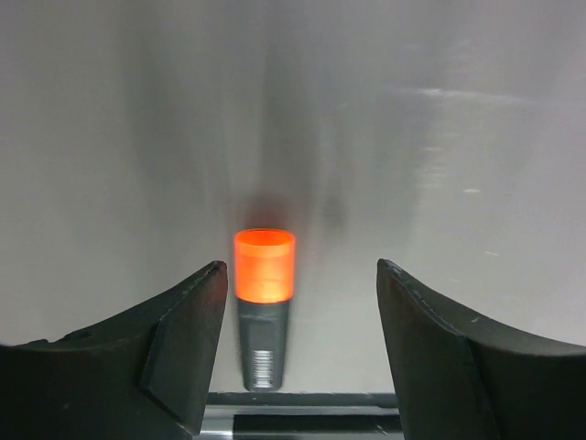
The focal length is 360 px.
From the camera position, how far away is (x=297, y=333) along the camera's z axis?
201 millimetres

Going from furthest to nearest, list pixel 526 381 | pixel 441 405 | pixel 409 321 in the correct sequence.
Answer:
pixel 409 321
pixel 441 405
pixel 526 381

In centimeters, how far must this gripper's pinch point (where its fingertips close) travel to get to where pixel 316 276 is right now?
3.6

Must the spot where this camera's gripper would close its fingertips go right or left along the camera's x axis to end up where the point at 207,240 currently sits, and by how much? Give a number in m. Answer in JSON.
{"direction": "left", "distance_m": 0.044}

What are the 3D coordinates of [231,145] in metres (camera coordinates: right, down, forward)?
(-0.028, -0.031, 0.150)

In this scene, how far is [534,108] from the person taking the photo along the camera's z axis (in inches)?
5.75

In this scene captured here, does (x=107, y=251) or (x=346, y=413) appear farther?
(x=346, y=413)

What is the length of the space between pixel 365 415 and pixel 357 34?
0.24 m

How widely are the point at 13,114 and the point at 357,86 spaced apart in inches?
5.39

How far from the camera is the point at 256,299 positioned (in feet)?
0.54

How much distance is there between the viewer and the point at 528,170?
0.16 meters

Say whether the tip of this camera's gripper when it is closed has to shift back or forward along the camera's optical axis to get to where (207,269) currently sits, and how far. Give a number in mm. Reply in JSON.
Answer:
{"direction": "back", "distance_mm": 20}

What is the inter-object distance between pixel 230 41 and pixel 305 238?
9.0cm

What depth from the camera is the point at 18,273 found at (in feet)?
0.58

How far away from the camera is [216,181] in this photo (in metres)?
0.16

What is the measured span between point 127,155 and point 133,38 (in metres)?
0.04

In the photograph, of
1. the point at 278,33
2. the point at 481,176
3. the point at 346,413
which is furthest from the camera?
the point at 346,413

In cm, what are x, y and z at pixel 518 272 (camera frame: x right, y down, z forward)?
(11.6, 2.7, 18.6)

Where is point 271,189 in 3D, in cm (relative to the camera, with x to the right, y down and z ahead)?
(-1.2, -1.4, 16.0)

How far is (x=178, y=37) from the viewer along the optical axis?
0.13 m

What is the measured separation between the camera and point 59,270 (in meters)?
0.18

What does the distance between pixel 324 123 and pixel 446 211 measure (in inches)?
2.83

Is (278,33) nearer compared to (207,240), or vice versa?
(278,33)

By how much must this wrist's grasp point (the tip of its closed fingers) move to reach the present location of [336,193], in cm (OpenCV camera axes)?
(1.7, -3.1, 1.2)

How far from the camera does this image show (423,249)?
0.18 metres

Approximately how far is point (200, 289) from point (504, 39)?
5.61 inches

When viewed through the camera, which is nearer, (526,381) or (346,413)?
(526,381)
